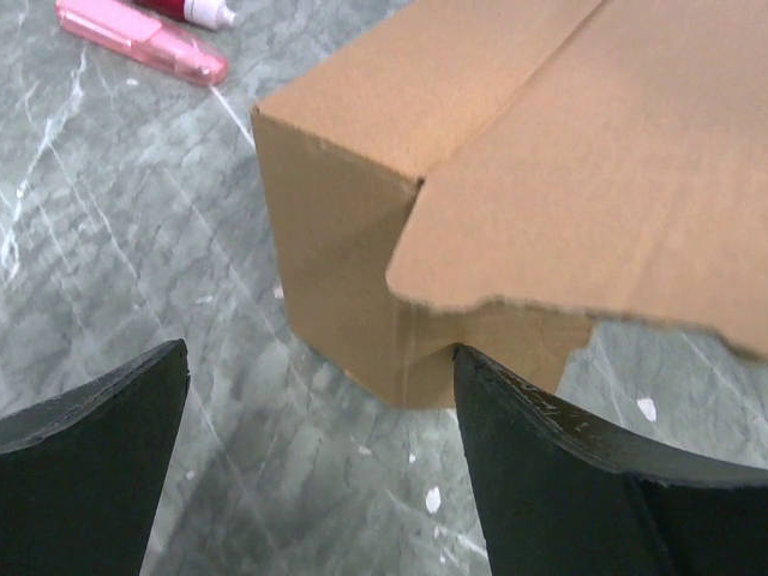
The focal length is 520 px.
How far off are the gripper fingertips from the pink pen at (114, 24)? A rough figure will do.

About 8 inches

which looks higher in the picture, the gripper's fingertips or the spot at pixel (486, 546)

The gripper's fingertips

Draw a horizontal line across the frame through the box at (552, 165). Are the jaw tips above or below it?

Below

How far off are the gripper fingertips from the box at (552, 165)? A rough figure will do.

About 3 inches

